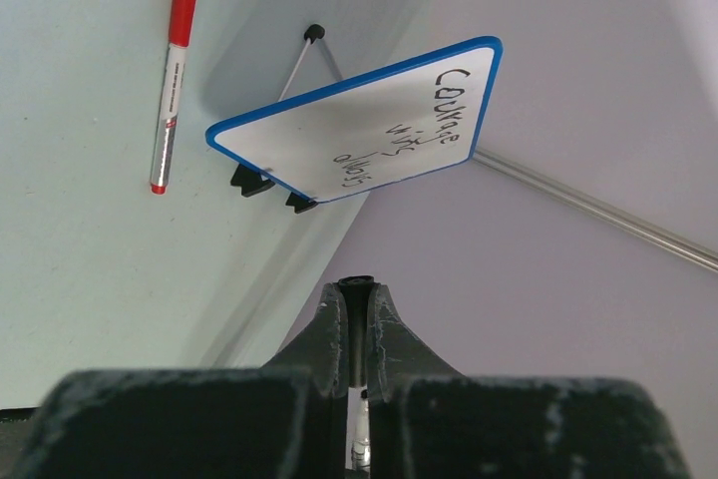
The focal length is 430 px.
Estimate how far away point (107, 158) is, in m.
0.252
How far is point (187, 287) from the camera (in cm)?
41.4
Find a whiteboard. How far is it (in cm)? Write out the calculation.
Position in the image: (385, 127)
Edges: (255, 169), (490, 93)
Span in the image = sqrt((490 - 255)**2 + (169 - 93)**2) = 247 px
Actual span ~ 20.9 cm
Depth = focal length * actual span / span in the image = 430 * 20.9 / 247 = 36.4 cm
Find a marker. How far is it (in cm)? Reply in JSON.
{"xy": [162, 172], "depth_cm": 29.1}
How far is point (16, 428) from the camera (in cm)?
28.3
